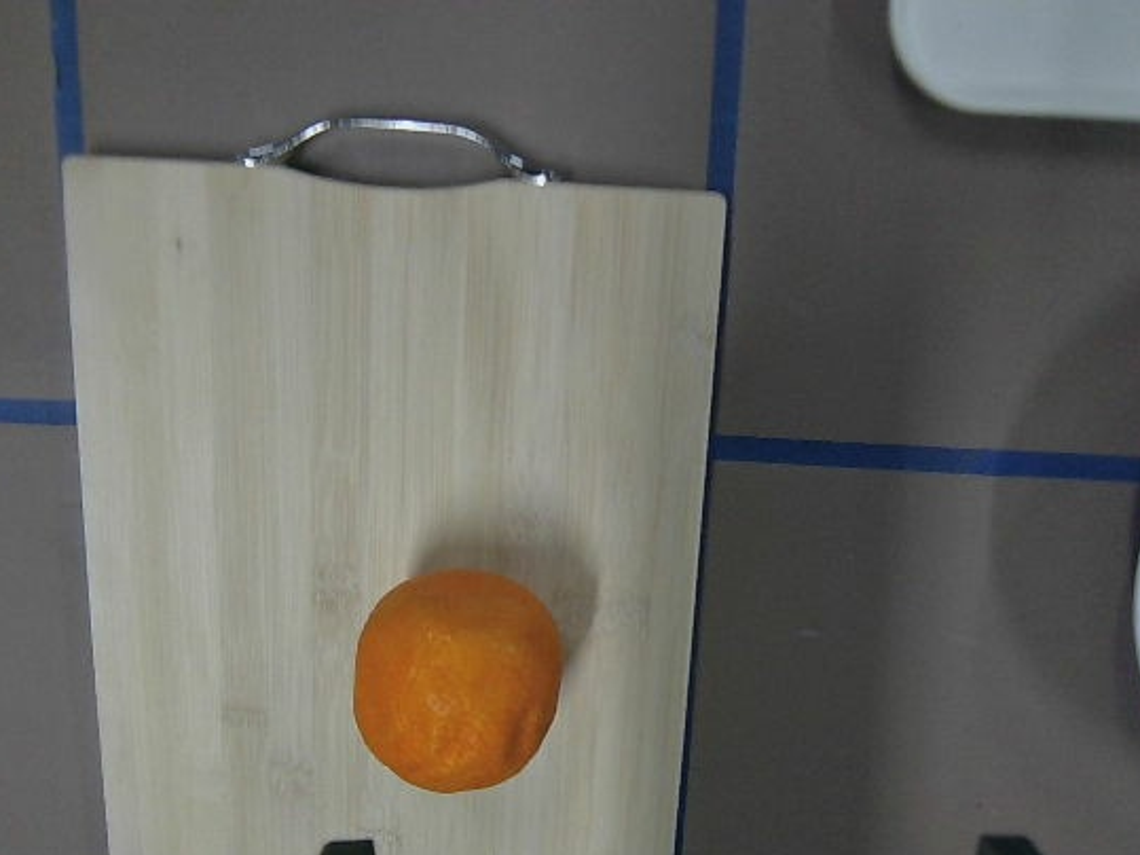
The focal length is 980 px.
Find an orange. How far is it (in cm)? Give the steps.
Position in the image: (462, 646)
Edges: (452, 793), (463, 571)
Apparent size = √((463 − 452)² + (793 − 571)²) = 222 px
Real size ≈ 7.6 cm
Distance from the camera = focal length × real size ÷ apparent size = 980 × 7.6 ÷ 222 = 33.5 cm
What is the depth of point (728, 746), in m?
0.409
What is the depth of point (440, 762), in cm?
32.3
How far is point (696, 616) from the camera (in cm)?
39.4
